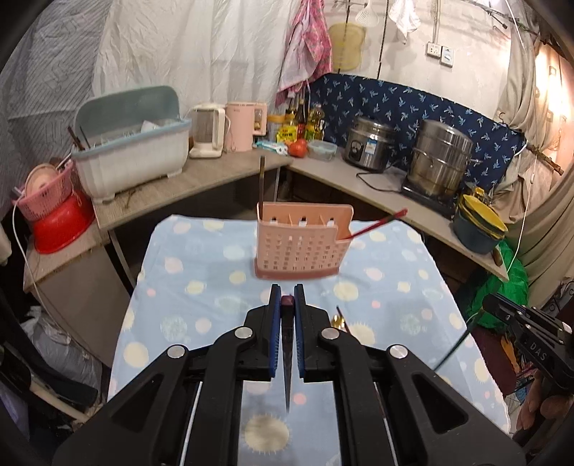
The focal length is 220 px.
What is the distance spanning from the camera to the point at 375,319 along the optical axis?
38.8 centimetres

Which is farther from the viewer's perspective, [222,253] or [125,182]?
[125,182]

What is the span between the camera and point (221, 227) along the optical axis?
0.54m

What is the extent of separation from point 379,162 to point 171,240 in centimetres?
101.1

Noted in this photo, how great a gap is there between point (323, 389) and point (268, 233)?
0.28 metres

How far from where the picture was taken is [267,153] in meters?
0.98

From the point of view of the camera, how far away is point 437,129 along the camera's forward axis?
0.67 meters

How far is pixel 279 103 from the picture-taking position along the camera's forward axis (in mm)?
1237

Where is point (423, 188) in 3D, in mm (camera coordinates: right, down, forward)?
(603, -197, 830)

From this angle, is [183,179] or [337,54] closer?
[183,179]

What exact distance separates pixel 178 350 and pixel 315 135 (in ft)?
4.27

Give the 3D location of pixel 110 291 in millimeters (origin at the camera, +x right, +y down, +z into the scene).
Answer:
(-581, 192, 537)

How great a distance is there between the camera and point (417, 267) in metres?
0.51

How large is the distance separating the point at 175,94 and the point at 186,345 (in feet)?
2.53

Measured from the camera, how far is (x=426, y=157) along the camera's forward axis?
754mm

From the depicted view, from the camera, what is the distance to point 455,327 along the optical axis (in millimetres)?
358

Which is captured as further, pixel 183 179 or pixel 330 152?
pixel 330 152
